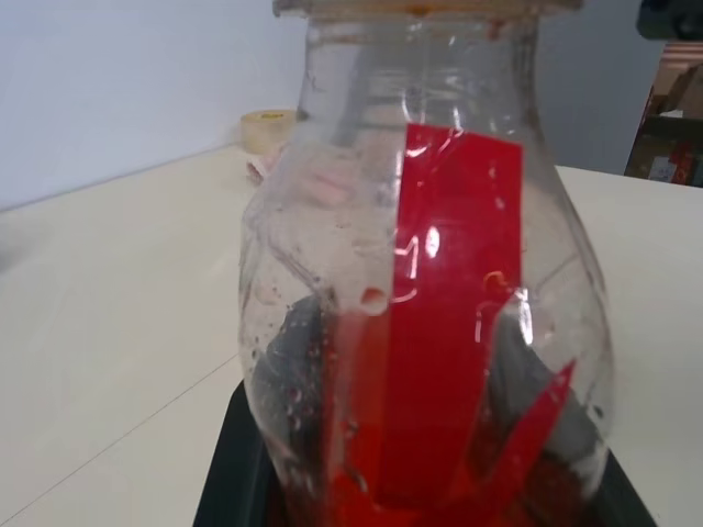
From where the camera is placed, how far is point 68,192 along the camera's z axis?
0.559 metres

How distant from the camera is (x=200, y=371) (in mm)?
273

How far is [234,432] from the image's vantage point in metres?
0.066

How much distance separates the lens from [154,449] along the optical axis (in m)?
0.224

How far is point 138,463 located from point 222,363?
0.075m

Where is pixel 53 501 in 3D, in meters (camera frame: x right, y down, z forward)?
(-0.139, 0.110, 0.201)

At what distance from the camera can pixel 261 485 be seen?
6.1 cm

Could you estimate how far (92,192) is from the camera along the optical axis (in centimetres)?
55.4

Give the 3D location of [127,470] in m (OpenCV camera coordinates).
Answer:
(-0.111, 0.102, 0.214)

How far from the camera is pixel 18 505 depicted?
0.655 ft

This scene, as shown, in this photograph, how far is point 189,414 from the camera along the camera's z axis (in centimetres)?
24.4

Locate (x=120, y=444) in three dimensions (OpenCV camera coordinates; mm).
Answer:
(-121, 94, 227)

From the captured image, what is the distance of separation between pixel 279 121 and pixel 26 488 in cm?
54.8

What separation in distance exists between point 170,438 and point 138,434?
0.060ft

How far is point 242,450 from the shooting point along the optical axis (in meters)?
0.064
